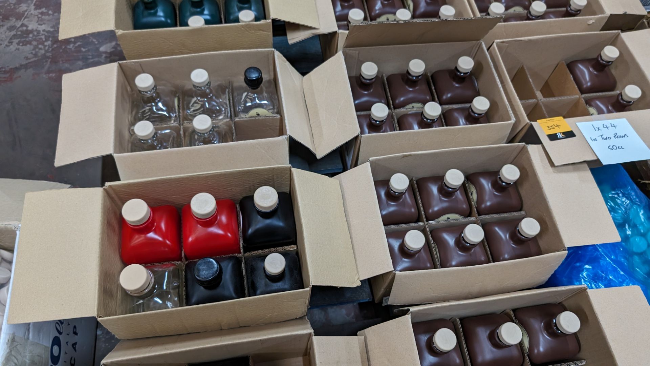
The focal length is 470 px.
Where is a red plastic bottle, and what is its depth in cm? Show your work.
Position in the image: (210, 227)
Endpoints: (209, 193), (211, 256)
Apparent size = √((211 - 209)² + (256 - 193)²) = 63 px
Physical size ≈ 9.3 cm
Depth = focal length · physical size / apparent size = 470 · 9.3 / 63 = 69.4 cm
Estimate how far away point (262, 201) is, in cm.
67.8
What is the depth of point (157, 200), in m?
0.741
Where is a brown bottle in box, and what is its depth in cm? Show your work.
Position in the image: (460, 245)
Endpoints: (431, 238), (487, 253)
Apparent size = √((487 - 431)² + (253 - 238)²) = 58 px
Physical size ≈ 9.2 cm
Depth = focal length · physical size / apparent size = 470 · 9.2 / 58 = 74.6 cm
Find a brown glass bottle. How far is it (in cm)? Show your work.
Position in the image: (512, 239)
Endpoints: (485, 240), (536, 238)
Apparent size = √((536 - 485)² + (240 - 238)²) = 51 px
Physical size ≈ 8.3 cm
Depth = focal length · physical size / apparent size = 470 · 8.3 / 51 = 76.5 cm
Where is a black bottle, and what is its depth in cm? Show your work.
Position in the image: (267, 219)
Endpoints: (267, 185), (267, 248)
Apparent size = 248 - 185 = 63 px
Physical size ≈ 9.5 cm
Depth = focal length · physical size / apparent size = 470 · 9.5 / 63 = 70.9 cm
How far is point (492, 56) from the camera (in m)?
0.929
